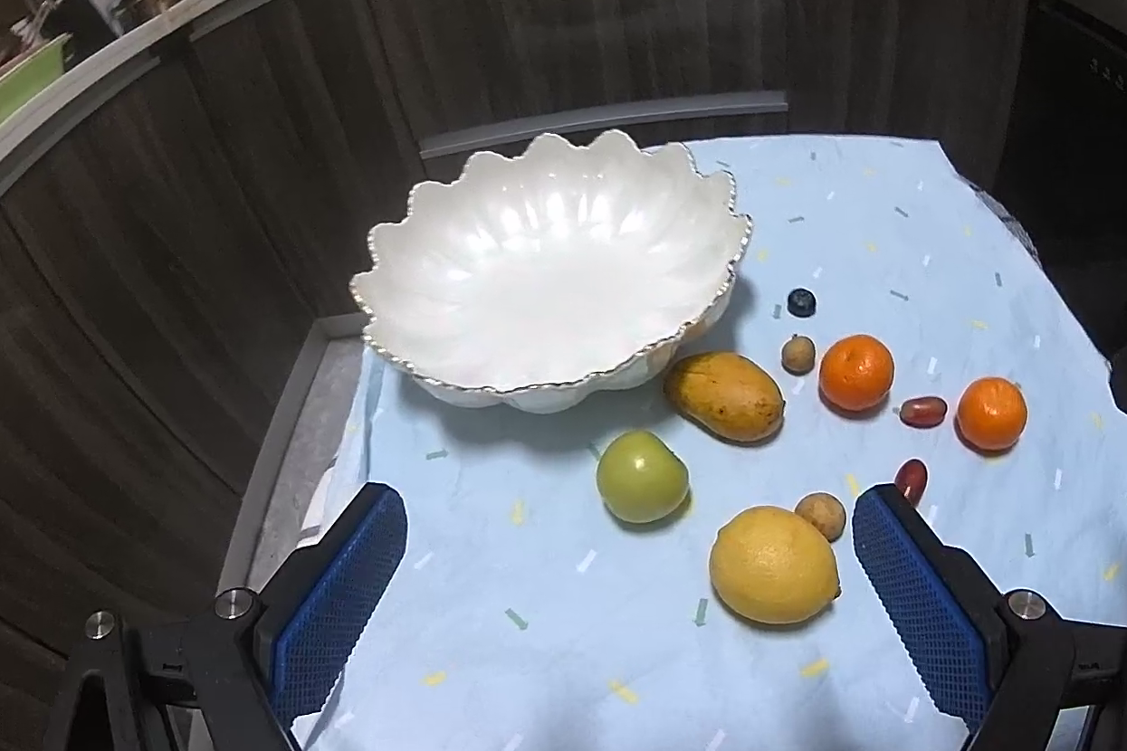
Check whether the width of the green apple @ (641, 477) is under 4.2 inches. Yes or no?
Yes
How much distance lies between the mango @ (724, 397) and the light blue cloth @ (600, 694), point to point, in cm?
Around 17 centimetres.
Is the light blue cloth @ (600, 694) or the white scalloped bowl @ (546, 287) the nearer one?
The light blue cloth is closer.
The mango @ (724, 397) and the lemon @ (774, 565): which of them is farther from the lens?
That would be the mango.
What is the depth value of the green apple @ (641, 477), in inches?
It's roughly 11 inches from the lens.
